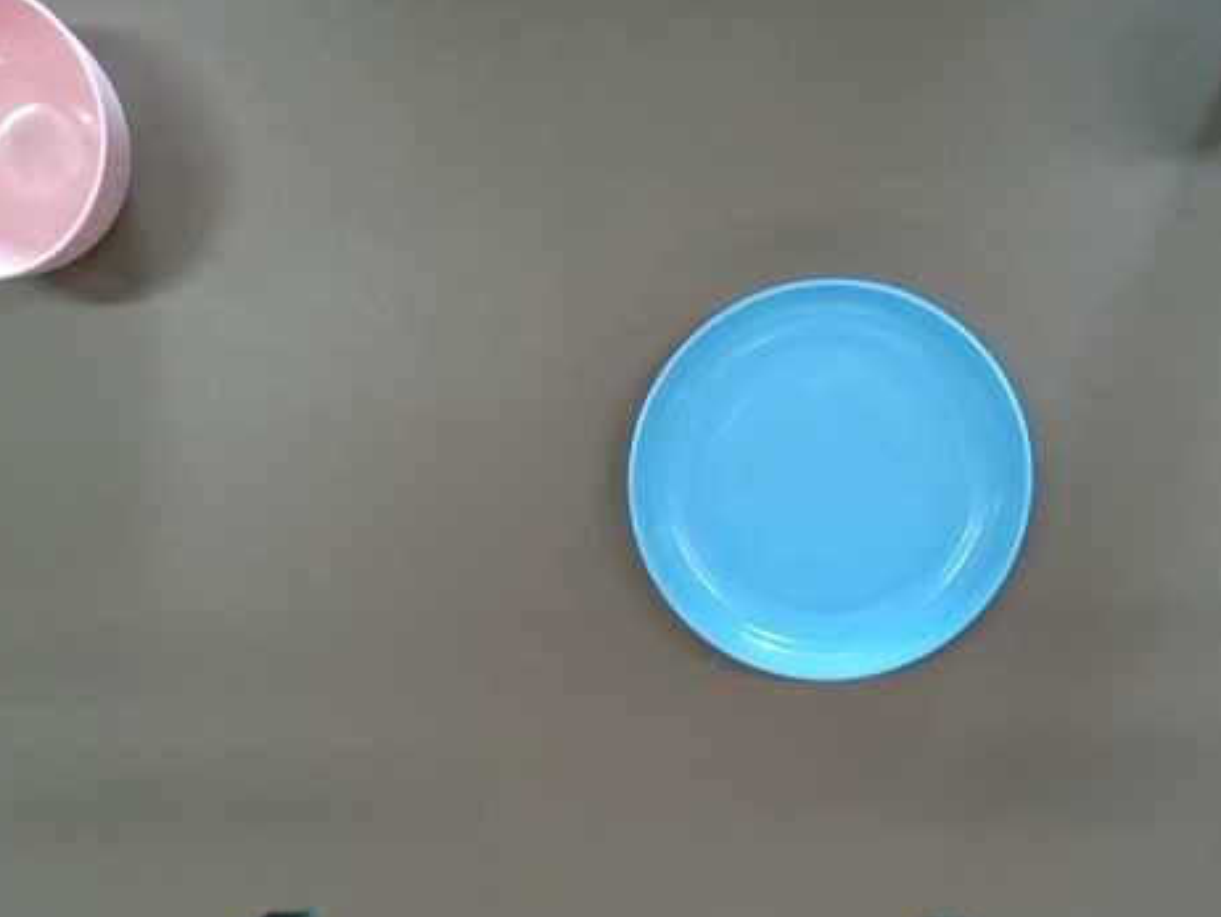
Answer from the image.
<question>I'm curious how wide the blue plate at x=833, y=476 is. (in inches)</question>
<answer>8.0 in</answer>
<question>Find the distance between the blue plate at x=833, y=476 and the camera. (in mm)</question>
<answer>526 mm</answer>
